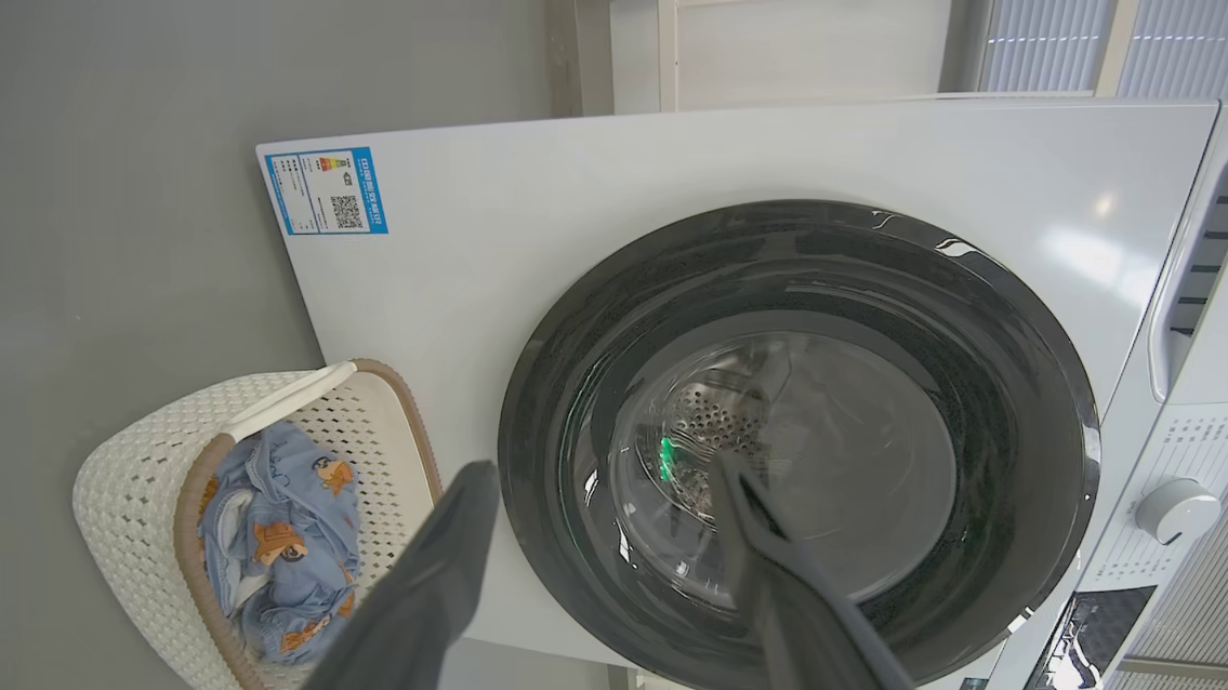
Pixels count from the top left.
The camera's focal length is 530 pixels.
Prompt: Please work out how wide the knob at (1173, 509) is. I need it in inches. Number only.
Response: 1.9

